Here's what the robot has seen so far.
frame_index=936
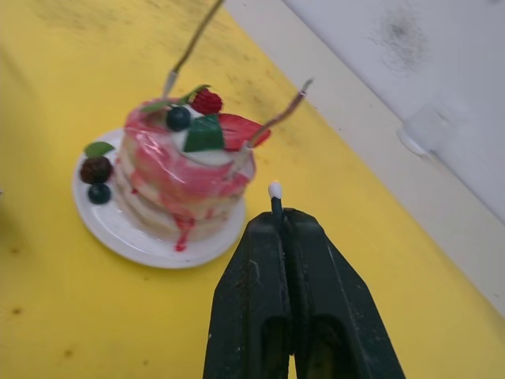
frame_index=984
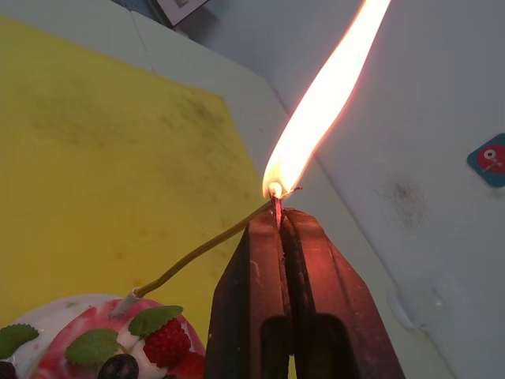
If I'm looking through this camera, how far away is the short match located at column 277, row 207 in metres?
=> 0.094 meters
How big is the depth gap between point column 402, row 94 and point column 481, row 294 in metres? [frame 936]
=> 0.240 meters
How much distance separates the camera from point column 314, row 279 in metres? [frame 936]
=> 0.066 meters
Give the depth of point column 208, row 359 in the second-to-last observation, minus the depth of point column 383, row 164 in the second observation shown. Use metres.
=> -0.545 meters
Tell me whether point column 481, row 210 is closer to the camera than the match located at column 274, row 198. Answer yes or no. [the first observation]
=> No
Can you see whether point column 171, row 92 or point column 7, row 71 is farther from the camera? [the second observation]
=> Point column 171, row 92
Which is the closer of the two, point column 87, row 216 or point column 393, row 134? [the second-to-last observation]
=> Point column 87, row 216
